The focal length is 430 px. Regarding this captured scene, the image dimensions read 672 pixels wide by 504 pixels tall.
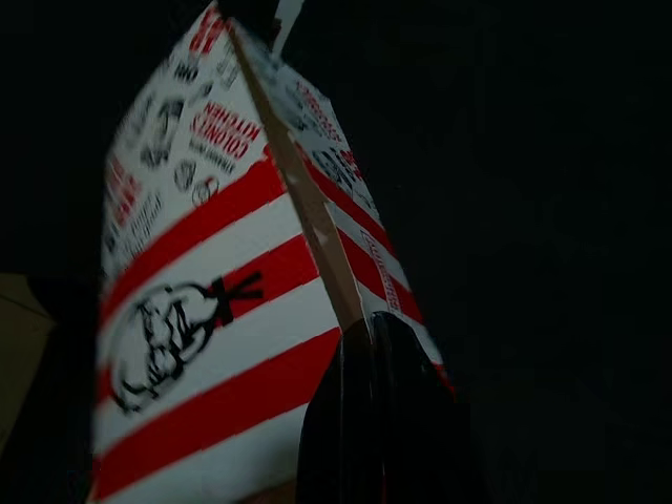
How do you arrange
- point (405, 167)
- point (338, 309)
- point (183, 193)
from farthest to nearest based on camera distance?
point (405, 167), point (183, 193), point (338, 309)

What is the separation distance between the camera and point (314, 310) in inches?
4.64

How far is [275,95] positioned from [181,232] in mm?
67

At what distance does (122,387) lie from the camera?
0.146 meters

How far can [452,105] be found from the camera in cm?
51.8

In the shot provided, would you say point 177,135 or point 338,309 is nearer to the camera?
point 338,309

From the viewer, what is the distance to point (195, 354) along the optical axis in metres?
0.132

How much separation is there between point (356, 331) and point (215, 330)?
0.050 metres

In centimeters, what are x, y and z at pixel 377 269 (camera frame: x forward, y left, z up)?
(15.0, -1.4, -0.8)

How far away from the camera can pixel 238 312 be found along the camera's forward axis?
0.129 m

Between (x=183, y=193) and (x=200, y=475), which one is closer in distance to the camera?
(x=200, y=475)

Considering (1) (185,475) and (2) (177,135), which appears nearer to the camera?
(1) (185,475)

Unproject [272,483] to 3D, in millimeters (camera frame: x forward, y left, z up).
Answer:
(106, 17, -60)

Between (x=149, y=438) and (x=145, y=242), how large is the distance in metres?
0.072

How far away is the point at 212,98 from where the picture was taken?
6.63 inches

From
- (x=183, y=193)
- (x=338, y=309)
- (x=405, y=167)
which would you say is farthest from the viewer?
(x=405, y=167)

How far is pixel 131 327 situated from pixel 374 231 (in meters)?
0.098

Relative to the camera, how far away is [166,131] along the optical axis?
0.180m

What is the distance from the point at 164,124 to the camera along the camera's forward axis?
0.182 metres

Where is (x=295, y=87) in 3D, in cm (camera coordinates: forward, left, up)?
(19.9, 2.0, 7.5)

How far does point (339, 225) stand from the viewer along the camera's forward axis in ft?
0.468

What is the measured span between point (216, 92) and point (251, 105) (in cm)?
2.2

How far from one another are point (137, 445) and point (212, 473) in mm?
35
